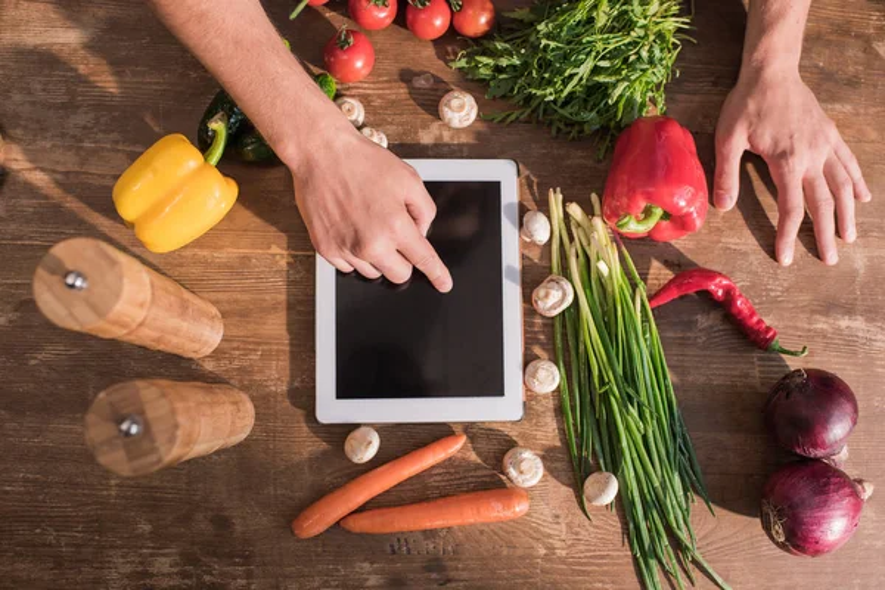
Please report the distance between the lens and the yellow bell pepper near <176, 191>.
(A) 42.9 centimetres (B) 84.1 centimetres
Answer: (B) 84.1 centimetres
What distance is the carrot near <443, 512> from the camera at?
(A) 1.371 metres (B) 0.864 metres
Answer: (B) 0.864 metres
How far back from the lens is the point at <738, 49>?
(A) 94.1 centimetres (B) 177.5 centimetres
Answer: (A) 94.1 centimetres
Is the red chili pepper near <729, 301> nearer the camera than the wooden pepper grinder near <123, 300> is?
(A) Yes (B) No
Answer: (B) No
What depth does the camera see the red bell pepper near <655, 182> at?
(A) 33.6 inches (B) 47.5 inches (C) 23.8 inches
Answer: (A) 33.6 inches
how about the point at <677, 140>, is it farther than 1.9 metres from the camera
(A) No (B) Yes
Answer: (A) No
